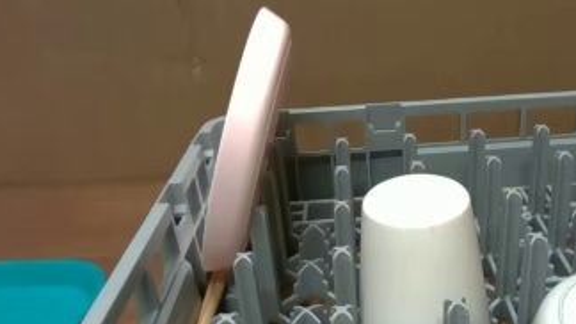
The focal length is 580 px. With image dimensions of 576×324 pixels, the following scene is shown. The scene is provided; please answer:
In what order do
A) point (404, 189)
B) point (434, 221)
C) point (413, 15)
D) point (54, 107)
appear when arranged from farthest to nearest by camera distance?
1. point (54, 107)
2. point (413, 15)
3. point (404, 189)
4. point (434, 221)

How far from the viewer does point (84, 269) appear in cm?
47.0

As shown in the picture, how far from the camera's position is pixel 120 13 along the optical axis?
59.4 cm

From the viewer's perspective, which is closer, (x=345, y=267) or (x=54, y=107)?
(x=345, y=267)

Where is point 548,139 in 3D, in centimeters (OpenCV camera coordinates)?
(21.2, -1.8, 44.5)

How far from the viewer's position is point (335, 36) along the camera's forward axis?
1.888 feet

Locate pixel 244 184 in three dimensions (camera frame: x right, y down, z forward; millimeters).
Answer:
(-23, 13, 327)

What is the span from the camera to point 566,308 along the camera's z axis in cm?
22.8

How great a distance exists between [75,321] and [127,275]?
0.163 m

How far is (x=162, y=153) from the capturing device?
64.8 cm

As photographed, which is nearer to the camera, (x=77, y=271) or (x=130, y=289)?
(x=130, y=289)

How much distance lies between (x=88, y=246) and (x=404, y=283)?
1.151ft

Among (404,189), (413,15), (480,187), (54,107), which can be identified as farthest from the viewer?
(54,107)

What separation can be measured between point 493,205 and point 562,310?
193mm

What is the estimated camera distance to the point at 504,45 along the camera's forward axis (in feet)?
1.828

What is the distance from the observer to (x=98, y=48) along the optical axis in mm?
611

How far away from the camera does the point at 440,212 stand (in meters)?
0.281

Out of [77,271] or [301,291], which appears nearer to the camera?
[301,291]

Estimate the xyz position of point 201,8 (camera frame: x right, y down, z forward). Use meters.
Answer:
(-0.080, -0.148, 0.581)

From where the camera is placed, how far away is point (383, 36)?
56.9cm

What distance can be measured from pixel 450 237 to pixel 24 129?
20.69 inches

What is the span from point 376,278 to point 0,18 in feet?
1.622

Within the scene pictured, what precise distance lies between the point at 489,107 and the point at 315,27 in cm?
19.6
